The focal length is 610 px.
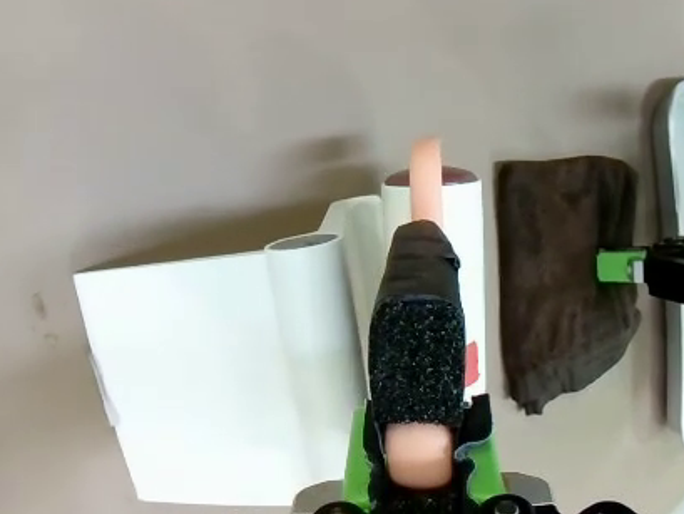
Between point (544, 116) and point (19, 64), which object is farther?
point (544, 116)

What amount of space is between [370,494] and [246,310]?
10.6 centimetres

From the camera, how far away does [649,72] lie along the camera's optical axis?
0.47m

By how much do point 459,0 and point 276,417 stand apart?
25.5cm

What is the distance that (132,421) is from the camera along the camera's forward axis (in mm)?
233

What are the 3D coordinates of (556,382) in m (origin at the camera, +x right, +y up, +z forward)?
(0.148, -0.088, 0.398)

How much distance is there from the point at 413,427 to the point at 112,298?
150 mm

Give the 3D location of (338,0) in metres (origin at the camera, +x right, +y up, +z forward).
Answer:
(-0.003, 0.127, 0.282)

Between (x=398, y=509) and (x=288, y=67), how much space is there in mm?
211

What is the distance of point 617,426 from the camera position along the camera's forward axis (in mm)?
474

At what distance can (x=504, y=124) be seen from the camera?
358 mm

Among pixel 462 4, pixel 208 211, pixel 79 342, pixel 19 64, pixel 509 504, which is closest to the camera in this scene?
pixel 509 504

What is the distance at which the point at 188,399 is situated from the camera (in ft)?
0.73

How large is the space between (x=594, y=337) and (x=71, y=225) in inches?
14.19

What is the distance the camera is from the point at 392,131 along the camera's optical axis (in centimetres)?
30.9

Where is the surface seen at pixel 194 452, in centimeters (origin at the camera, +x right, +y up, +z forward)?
(-5.9, -7.8, 22.8)

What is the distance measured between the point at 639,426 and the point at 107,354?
474 millimetres

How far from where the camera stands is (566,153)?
39.6 centimetres

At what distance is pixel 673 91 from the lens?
1.470ft

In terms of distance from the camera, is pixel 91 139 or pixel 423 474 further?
pixel 91 139

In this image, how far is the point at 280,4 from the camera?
0.27m

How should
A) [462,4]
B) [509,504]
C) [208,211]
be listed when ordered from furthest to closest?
[462,4], [208,211], [509,504]
